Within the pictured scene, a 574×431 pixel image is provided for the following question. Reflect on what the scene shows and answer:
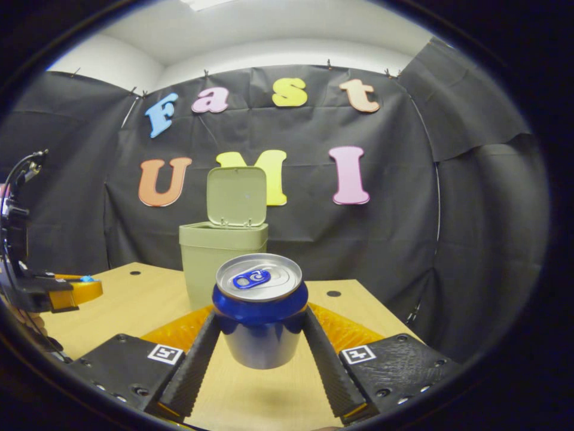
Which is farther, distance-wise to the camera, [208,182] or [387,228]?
[387,228]

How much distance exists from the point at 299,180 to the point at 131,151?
1.02m

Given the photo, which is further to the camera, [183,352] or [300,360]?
[300,360]

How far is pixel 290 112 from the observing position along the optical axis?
2.823ft

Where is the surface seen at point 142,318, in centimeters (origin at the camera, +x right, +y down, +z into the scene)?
(-39.9, 33.1, 34.5)

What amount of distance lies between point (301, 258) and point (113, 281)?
85.5 cm

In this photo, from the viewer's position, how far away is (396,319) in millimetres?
413

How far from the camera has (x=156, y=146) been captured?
844mm

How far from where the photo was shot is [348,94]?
31.57 inches

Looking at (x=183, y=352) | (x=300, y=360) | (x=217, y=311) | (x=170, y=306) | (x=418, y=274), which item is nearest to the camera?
(x=183, y=352)

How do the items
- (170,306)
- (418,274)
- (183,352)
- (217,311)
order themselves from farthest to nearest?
(418,274), (170,306), (217,311), (183,352)

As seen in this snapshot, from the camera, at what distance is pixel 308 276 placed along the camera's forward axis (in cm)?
82.8

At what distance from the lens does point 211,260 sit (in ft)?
1.28

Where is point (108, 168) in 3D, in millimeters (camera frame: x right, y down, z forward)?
(-1065, -348, 743)

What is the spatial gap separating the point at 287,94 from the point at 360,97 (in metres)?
0.39

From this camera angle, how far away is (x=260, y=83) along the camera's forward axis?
2.789ft

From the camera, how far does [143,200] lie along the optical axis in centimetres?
80.6

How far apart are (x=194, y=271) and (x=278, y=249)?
48.0 cm

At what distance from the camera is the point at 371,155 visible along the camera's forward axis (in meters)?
0.78

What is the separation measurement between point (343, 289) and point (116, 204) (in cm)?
126.3

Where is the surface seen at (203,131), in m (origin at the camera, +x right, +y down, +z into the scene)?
(-0.435, -0.521, 0.877)

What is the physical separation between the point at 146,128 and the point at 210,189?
852mm
